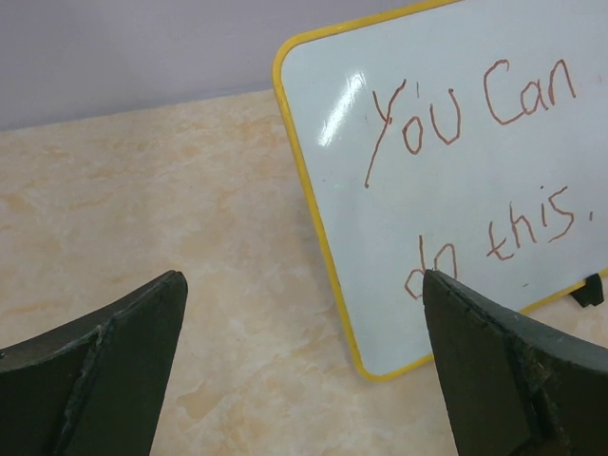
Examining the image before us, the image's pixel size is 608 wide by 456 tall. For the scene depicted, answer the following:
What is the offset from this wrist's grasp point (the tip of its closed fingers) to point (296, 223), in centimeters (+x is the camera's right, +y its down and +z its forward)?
(-0.8, -2.4, 34.1)

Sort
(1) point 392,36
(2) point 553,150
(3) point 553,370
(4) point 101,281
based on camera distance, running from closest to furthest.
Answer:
(3) point 553,370
(1) point 392,36
(2) point 553,150
(4) point 101,281

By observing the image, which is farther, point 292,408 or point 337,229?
point 292,408

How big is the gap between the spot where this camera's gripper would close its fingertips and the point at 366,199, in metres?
0.170

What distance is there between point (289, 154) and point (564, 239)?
339 millimetres

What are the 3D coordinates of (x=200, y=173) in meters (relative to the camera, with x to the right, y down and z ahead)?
(-0.138, -0.073, 0.549)

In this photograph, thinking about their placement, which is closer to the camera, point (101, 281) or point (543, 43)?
point (543, 43)

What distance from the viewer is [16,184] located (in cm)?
55.0

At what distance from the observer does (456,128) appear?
0.317 meters

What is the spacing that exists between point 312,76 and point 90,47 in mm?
444

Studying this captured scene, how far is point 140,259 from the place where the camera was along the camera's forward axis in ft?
1.534

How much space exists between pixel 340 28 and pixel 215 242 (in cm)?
28.3

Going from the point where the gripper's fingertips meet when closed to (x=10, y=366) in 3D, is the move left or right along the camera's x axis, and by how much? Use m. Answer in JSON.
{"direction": "left", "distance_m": 0.045}

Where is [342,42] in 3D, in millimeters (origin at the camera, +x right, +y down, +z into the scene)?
(26, -126, 278)

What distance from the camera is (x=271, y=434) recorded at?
35.1cm

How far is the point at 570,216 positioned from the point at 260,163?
0.360m

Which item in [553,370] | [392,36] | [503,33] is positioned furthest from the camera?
[503,33]

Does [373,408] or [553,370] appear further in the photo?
[373,408]

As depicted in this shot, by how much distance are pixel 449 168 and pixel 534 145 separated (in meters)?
0.083

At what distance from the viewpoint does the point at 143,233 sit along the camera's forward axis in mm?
491

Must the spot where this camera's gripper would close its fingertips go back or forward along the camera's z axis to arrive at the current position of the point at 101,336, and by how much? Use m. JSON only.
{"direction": "back", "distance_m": 0.062}

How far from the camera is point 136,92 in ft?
2.066

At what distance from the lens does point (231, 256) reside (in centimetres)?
46.5

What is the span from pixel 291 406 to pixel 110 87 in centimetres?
52.8

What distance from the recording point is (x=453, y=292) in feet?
0.407

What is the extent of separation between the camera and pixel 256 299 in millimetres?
431

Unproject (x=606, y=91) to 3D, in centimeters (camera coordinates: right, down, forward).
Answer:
(26.1, -11.8, 35.1)
